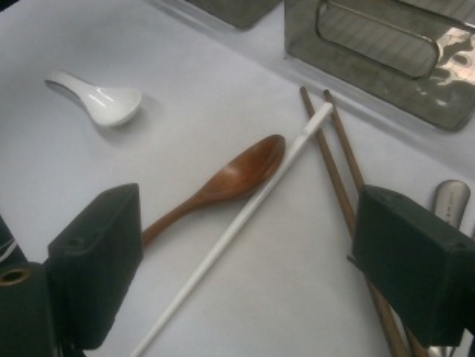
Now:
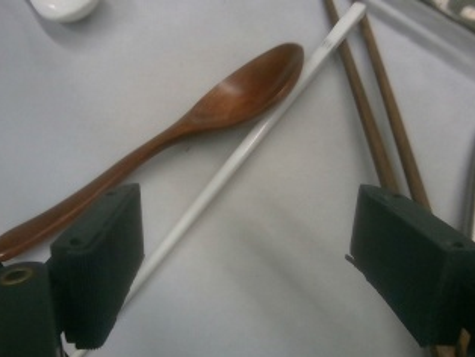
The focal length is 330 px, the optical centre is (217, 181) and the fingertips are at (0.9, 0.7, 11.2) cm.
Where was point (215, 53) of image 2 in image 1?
[223, 144]
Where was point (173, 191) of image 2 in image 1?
[190, 250]
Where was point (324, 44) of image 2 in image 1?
[302, 133]
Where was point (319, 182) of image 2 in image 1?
[304, 238]
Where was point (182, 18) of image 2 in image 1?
[198, 120]
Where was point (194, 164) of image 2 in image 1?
[206, 228]
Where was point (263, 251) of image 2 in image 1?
[261, 295]
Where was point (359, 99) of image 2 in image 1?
[332, 173]
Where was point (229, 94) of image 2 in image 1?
[232, 174]
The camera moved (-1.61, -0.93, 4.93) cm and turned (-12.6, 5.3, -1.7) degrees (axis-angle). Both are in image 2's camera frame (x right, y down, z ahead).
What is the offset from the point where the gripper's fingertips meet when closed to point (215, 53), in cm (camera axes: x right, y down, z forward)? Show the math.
Same point in image 1: (223, 144)
Lens distortion: small
With the camera's turn undone = (223, 144) rotated by (12.6, -5.3, 1.7) degrees = (194, 67)
Disparity in x = 194 - 215 = -21 px
Pixels from centre = 194 - 217 = -23 px
Depth = (focal length · move right - pixels from centre · move ahead) / disparity = (330 · (-1.61) - (-23) · 4.93) / (-21) = (-531.3 - (-113.39)) / (-21) = -417.91 / (-21) = 19.9 cm
Right of the camera = (x - centre x) · depth / focal length = (215 - 217) · 19.9 / 330 = -0.1 cm
Down from the camera = (y - centre y) · depth / focal length = (53 - 181) · 19.9 / 330 = -7.7 cm
Offset = (right, down, depth) - fingertips = (-0.1, -7.7, 19.9) - (0.9, 0.7, 11.2) = (-1.0, -8.4, 8.7) cm
Would the fingertips close on that exact spot? no
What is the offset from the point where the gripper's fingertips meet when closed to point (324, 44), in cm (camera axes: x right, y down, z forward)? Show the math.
Same point in image 1: (302, 133)
Lens distortion: small
With the camera's turn undone = (302, 133) rotated by (12.6, -5.3, 1.7) degrees = (276, 59)
Disparity in x = 276 - 324 = -48 px
Pixels from centre = 276 - 217 = 59 px
Depth = (focal length · move right - pixels from centre · move ahead) / disparity = (330 · (-1.61) - 59 · 4.93) / (-48) = (-531.3 - 290.87) / (-48) = -822.17 / (-48) = 17.1 cm
Right of the camera = (x - centre x) · depth / focal length = (324 - 217) · 17.1 / 330 = 5.5 cm
Down from the camera = (y - centre y) · depth / focal length = (44 - 181) · 17.1 / 330 = -7.1 cm
Offset = (right, down, depth) - fingertips = (5.5, -7.1, 17.1) - (0.9, 0.7, 11.2) = (4.6, -7.8, 5.9) cm
Would the fingertips close on that exact spot? no
